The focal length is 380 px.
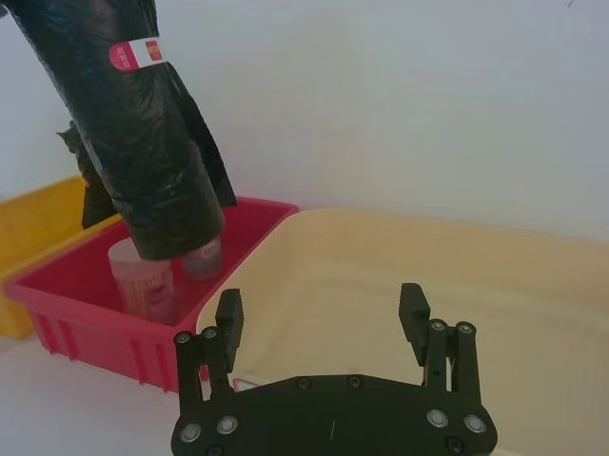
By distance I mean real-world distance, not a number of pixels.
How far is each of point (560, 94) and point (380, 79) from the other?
16.0 cm

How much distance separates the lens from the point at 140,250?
0.188 m

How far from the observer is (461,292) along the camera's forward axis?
0.408 metres

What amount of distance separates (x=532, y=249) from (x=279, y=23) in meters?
0.346

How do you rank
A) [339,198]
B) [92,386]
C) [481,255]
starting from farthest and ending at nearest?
[339,198], [481,255], [92,386]

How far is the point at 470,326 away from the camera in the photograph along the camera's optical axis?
0.489ft

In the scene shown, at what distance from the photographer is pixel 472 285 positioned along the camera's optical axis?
1.339 ft

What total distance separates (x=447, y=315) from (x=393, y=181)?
15.3 cm

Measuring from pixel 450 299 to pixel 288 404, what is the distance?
0.331m

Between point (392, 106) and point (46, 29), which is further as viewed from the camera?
point (392, 106)

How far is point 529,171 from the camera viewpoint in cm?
36.5

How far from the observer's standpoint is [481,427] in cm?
10.1

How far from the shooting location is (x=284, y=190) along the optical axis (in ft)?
1.522

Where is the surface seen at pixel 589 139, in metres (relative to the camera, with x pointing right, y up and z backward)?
(0.256, 0.080, -0.335)

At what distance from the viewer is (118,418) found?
0.912 feet

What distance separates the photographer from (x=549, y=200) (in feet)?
1.217

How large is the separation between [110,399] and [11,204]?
324mm

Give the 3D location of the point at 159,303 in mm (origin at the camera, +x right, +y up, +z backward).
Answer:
(-133, -69, -336)

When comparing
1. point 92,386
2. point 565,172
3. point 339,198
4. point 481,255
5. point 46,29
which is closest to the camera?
point 46,29

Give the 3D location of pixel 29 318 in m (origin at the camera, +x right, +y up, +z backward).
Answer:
(-0.254, -0.084, -0.340)

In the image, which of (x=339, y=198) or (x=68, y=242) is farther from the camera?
(x=339, y=198)

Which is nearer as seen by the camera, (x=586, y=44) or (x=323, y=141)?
(x=586, y=44)

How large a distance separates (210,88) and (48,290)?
272mm
